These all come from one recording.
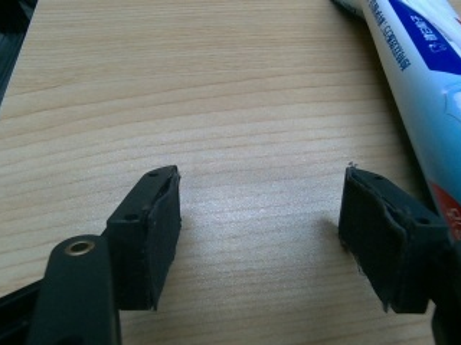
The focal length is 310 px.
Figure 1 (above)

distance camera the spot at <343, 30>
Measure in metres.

0.164

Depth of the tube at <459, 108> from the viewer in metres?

0.093

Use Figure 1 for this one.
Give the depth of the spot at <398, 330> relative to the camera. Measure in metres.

0.094

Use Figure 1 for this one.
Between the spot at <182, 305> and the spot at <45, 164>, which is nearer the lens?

spot at <182, 305>

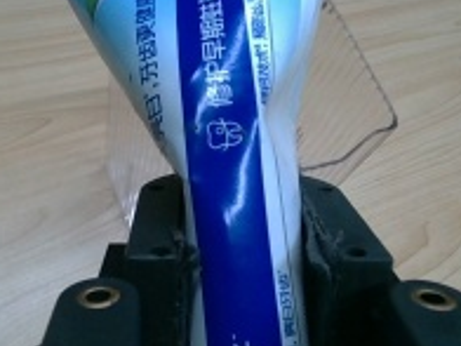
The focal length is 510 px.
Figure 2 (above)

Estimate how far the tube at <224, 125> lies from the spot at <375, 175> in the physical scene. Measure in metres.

0.295

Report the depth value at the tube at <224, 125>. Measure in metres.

0.088

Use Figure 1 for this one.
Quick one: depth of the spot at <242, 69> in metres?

0.149

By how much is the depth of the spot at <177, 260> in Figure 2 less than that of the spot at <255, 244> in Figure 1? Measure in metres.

0.030

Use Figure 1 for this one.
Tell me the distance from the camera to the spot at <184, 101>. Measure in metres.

0.139

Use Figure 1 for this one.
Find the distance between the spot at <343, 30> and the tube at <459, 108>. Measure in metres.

0.091

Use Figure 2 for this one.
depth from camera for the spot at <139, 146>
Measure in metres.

0.231

